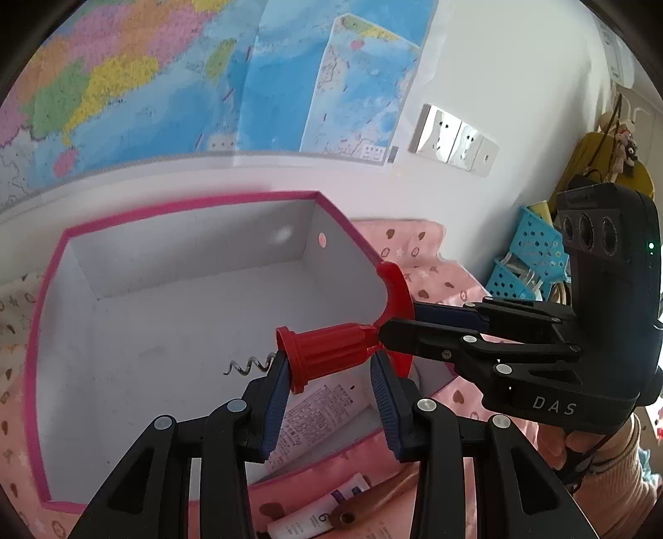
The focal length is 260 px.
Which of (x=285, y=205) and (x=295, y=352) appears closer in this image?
(x=295, y=352)

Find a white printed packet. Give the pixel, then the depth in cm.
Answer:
[319, 408], 20.3 cm

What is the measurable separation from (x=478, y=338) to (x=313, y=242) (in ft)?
0.786

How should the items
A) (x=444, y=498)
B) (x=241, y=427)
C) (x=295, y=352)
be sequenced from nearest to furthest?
(x=444, y=498), (x=241, y=427), (x=295, y=352)

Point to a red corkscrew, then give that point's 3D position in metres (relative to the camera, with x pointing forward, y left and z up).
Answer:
(331, 350), at (0.125, 0.000, -0.030)

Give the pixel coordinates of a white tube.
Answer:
(319,512)

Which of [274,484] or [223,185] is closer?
[274,484]

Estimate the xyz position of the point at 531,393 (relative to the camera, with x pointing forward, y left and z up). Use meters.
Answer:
(0.067, -0.072, -0.037)

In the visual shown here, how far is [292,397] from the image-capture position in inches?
8.34

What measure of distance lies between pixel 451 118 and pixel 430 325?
1.217 feet

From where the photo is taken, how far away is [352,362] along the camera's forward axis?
0.132m

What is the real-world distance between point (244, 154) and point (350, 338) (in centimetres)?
22.6

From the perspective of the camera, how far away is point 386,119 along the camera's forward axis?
0.274 m

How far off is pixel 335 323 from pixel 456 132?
36.3cm

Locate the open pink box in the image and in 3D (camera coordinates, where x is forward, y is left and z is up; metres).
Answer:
(199, 205), at (0.216, 0.131, 0.085)

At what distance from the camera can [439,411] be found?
0.072m

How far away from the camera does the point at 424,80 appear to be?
243mm

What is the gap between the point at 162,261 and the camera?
0.767ft

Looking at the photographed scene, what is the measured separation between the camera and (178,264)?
0.819ft

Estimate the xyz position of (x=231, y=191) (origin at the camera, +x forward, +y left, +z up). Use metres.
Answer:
(0.259, 0.116, 0.114)

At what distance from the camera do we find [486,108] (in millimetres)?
311

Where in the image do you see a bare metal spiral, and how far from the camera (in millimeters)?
[245, 366], 225 millimeters
